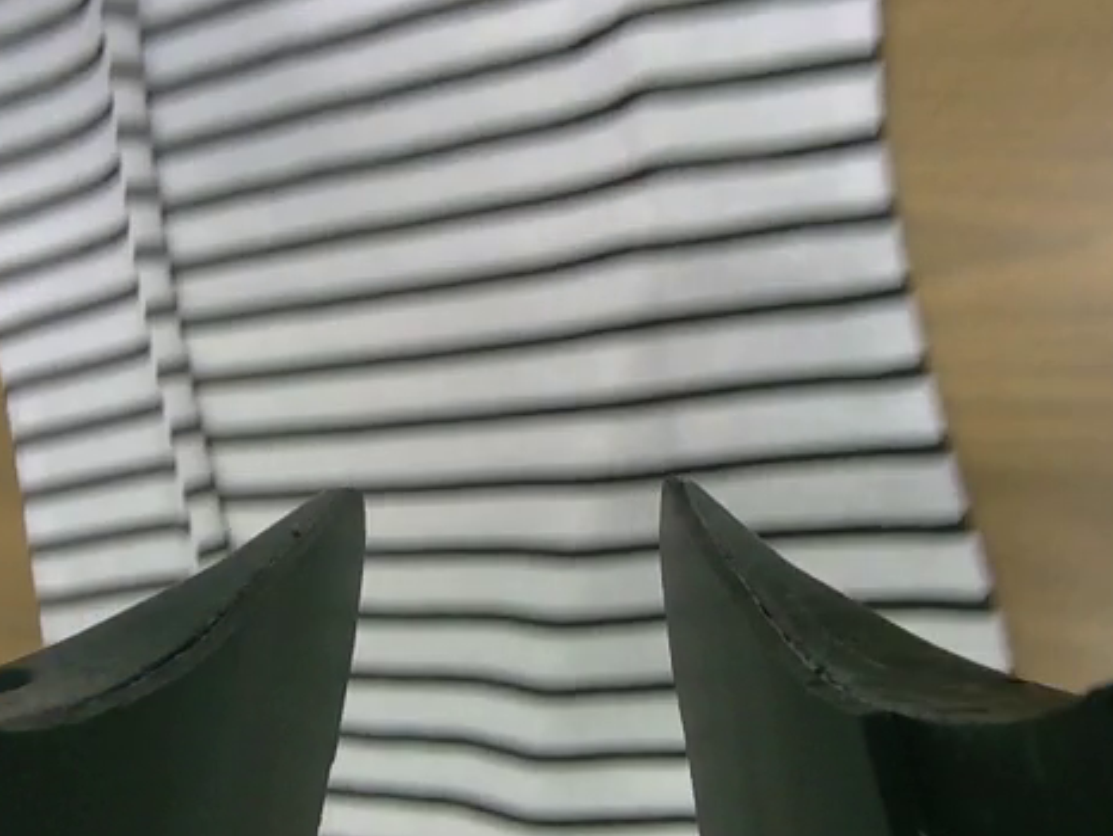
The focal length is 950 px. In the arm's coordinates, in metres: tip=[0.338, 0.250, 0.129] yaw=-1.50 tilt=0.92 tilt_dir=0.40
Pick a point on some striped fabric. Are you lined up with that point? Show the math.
Striped fabric: pixel (423, 156)
Spot straight below the gripper: (678, 448)
Error right in the picture: about -0.070 m
Error up in the picture: about 0.080 m
Picture right, in the arm's axes = (cos(yaw), sin(yaw)) = (cos(-1.50), sin(-1.50)) = (0.071, -0.997)
Picture up, in the arm's axes = (-sin(yaw), cos(yaw)) = (0.997, 0.071)
Move = error right * picture right + error up * picture up = -0.070 * (0.071, -0.997) + 0.080 * (0.997, 0.071) = (0.075, 0.075) m
Goal = tip + move = (0.338, 0.250) + (0.075, 0.075) = (0.413, 0.325) m
Length of the move = sqrt(0.075^2 + 0.075^2) = 0.106 m
Lined up (within 0.02 m)? 0.106 >= 0.02, so no
